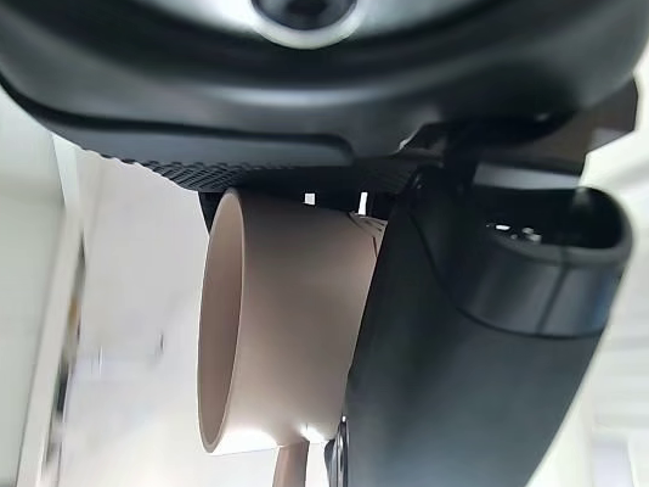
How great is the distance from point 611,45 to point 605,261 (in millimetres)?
27

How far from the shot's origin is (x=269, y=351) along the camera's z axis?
9.0 cm

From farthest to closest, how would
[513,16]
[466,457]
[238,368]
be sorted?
[238,368] > [466,457] > [513,16]

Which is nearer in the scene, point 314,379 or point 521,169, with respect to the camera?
point 521,169

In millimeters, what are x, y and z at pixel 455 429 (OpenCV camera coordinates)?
(23, 32, 63)

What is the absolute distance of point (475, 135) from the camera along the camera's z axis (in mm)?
56

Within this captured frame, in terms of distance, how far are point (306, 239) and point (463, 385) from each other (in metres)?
0.05

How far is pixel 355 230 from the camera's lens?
108 mm

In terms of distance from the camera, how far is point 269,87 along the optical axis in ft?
0.15

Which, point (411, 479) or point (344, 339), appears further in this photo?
point (344, 339)

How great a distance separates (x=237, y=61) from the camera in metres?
0.04

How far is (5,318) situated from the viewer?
35.41 inches

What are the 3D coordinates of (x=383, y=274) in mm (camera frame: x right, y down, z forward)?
(11, 6, 67)

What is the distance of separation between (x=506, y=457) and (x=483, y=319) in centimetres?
2.8

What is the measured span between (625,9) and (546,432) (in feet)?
0.20

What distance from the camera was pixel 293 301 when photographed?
93mm

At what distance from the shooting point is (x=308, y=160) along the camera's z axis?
6.0 centimetres

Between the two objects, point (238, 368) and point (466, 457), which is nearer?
point (466, 457)

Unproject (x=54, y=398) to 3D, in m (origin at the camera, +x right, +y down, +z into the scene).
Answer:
(-0.670, 0.384, 0.883)

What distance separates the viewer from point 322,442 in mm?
98

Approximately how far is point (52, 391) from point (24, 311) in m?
0.22

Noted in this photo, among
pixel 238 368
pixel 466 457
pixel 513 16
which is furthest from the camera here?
pixel 238 368
